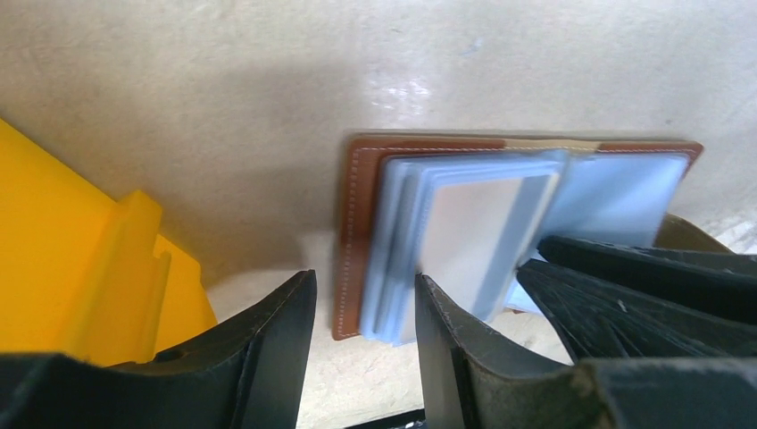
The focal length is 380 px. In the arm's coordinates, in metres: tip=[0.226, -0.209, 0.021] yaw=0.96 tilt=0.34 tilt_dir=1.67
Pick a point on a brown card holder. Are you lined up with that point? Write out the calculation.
Brown card holder: at (371, 147)
Where the gripper would land: (358, 263)
Offset right in the picture ~ 0.006 m
Offset up in the picture ~ 0.051 m
Picture right, in the arm's axes = (cos(yaw), sin(yaw)) = (cos(0.96), sin(0.96)) = (0.574, 0.819)
Picture up, in the arm's axes = (-sin(yaw), cos(yaw)) = (-0.819, 0.574)
Move = offset right * picture right + offset up * picture up = 0.006 * (0.574, 0.819) + 0.051 * (-0.819, 0.574) = (-0.038, 0.034) m
Goal = tip + move = (0.226, -0.209) + (-0.038, 0.034) = (0.188, -0.175) m
Length of the move = sqrt((-0.038)**2 + 0.034**2) = 0.051 m
Lined up (within 0.02 m)? 0.051 >= 0.02, so no
